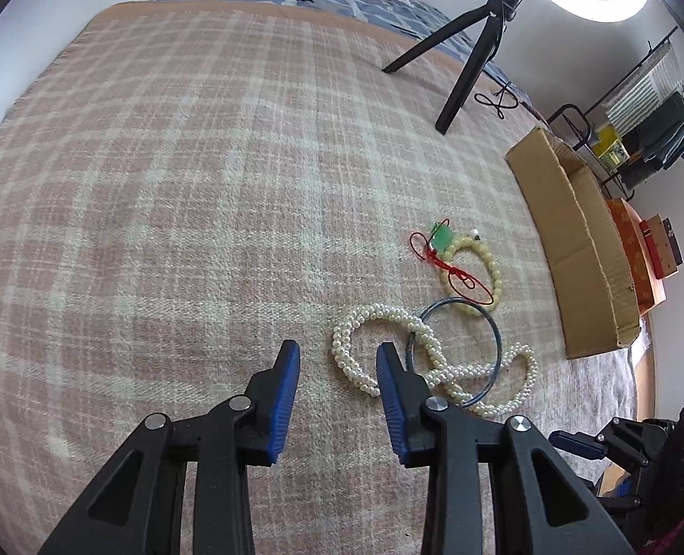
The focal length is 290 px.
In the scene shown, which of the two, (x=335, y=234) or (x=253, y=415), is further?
(x=335, y=234)

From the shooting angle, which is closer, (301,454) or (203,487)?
(203,487)

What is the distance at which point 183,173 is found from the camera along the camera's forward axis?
0.470ft

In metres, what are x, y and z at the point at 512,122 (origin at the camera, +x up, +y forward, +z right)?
(0.267, 0.375, 0.297)

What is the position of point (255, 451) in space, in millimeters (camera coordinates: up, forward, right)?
(-47, 64, -23)

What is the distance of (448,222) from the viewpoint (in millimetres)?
200

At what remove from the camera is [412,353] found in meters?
0.156

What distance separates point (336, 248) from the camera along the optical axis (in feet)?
0.531

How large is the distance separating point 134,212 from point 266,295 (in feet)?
0.297

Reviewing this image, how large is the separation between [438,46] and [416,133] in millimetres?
502

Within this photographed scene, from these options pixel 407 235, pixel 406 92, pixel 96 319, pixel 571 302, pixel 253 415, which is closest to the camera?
pixel 253 415

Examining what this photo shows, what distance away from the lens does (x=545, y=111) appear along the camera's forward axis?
4.981ft

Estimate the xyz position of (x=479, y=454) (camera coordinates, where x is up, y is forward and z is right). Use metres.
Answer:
(-0.051, 0.063, 0.040)

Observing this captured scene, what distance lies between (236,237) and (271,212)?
1.00 inches

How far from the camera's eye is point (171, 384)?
108mm

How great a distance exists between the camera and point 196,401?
0.110m

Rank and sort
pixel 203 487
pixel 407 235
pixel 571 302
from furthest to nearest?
pixel 571 302, pixel 407 235, pixel 203 487

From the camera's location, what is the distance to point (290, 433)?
0.120m

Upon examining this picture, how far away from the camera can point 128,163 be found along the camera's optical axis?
0.431 ft

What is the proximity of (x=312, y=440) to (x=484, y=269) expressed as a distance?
0.561ft

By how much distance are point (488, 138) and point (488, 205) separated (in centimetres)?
13.7

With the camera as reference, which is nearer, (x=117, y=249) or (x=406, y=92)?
(x=117, y=249)

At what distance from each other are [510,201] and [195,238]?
11.39 inches
